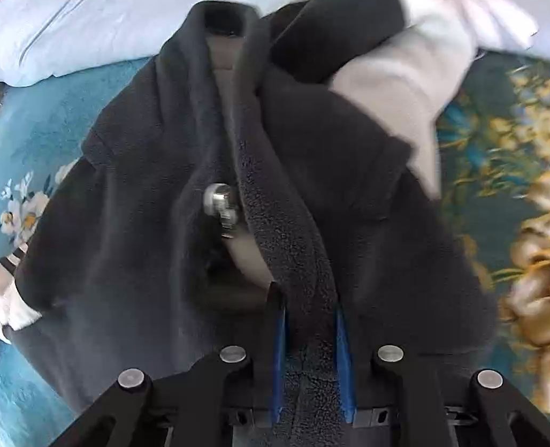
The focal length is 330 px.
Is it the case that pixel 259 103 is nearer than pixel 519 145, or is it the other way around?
pixel 259 103

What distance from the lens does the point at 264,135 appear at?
5.13 inches

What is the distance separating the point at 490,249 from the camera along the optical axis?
19.1 cm

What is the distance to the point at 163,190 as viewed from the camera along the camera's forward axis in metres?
0.152

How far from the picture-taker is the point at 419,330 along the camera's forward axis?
11.0 cm

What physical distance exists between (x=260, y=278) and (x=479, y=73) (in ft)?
0.863

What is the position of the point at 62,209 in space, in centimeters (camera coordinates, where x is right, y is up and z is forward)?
(-12.6, 0.6, 16.6)

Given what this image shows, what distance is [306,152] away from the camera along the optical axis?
136mm

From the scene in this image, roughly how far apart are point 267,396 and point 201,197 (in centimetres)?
9.1

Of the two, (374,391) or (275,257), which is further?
(275,257)

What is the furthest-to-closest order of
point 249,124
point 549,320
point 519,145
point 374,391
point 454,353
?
point 519,145
point 549,320
point 249,124
point 454,353
point 374,391

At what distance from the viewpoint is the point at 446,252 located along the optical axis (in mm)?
116

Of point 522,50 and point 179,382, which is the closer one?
point 179,382

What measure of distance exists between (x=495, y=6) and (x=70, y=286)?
1.300 ft

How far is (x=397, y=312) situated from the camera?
113 mm

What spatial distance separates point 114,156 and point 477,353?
0.196 meters

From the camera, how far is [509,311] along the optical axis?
0.175 m

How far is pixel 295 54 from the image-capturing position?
19.2 centimetres

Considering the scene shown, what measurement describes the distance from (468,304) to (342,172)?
0.074 meters

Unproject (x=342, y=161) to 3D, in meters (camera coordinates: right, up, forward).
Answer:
(0.028, 0.026, 0.133)

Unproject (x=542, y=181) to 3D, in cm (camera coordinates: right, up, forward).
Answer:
(20.7, 3.0, 19.2)

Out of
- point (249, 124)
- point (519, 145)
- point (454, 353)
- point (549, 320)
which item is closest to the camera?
point (454, 353)

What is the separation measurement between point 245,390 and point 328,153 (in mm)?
98
